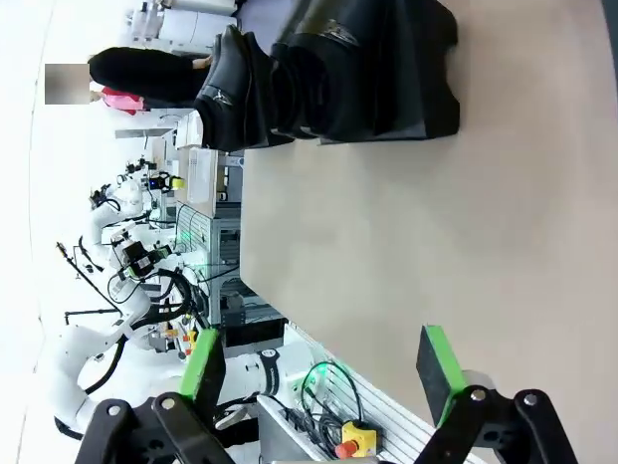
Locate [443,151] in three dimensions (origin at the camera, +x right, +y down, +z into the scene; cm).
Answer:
(16.6, -9.9, 41.7)

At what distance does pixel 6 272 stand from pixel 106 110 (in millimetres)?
2512

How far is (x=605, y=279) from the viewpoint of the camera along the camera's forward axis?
0.806 feet

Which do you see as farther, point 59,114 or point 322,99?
point 59,114

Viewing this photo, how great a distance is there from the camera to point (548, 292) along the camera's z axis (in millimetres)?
300

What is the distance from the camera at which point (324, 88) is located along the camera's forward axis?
376mm

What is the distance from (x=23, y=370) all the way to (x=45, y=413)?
0.895m

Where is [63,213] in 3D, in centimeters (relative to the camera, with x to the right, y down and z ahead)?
(-317.7, -24.9, 389.9)

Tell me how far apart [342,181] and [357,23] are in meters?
0.299

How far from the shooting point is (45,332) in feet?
13.010

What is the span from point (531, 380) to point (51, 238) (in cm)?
504.5

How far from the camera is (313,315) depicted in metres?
0.689

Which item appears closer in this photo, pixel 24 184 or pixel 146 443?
pixel 146 443

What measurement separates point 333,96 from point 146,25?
4.368 metres

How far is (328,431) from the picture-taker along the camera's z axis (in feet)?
2.851

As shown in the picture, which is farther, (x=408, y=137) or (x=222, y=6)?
(x=222, y=6)

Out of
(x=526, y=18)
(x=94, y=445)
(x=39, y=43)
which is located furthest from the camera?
(x=39, y=43)

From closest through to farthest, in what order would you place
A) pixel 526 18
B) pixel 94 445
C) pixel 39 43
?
pixel 94 445
pixel 526 18
pixel 39 43

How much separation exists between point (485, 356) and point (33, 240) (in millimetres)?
5091

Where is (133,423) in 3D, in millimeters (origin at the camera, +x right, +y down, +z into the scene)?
(-50, 55, 84)

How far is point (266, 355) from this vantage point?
90.8cm

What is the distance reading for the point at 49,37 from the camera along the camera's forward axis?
10.623ft

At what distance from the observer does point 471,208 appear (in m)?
0.385
